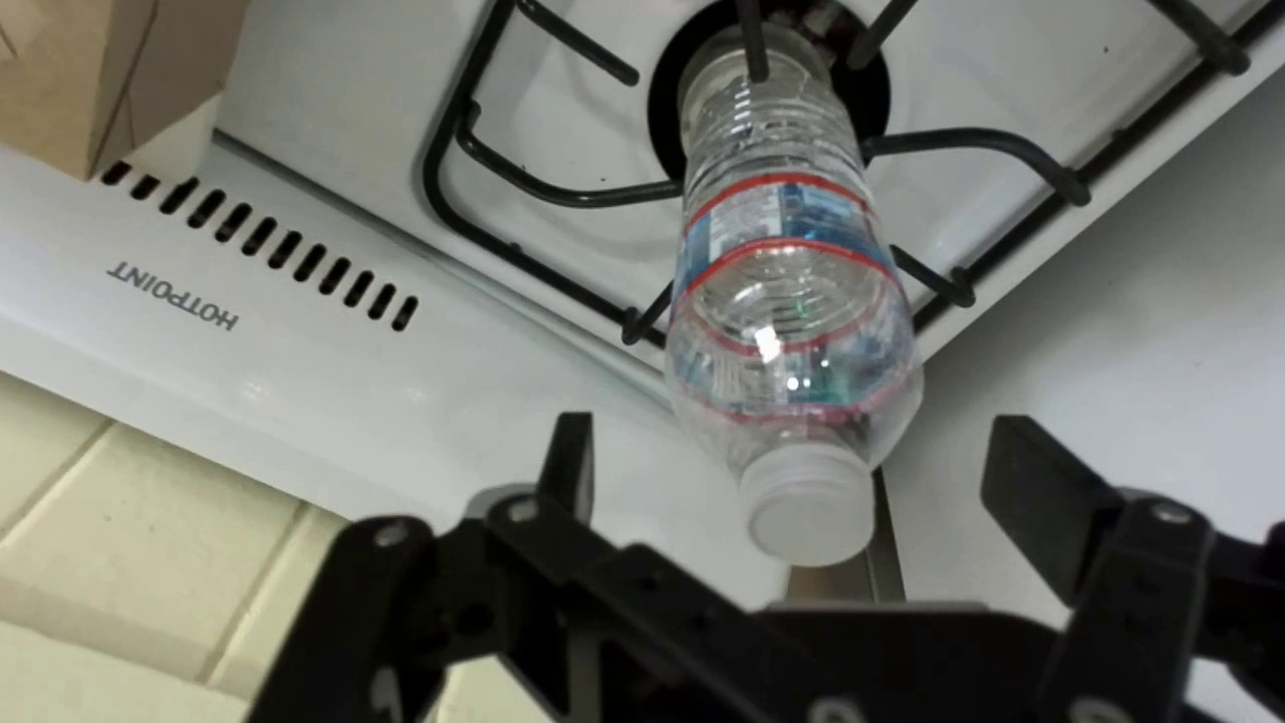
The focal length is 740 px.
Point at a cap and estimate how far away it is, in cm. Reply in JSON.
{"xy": [805, 483], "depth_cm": 14.8}
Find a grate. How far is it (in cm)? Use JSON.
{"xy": [198, 204], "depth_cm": 29.6}
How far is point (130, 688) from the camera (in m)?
0.238
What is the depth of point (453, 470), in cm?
30.8
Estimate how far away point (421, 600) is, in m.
0.101
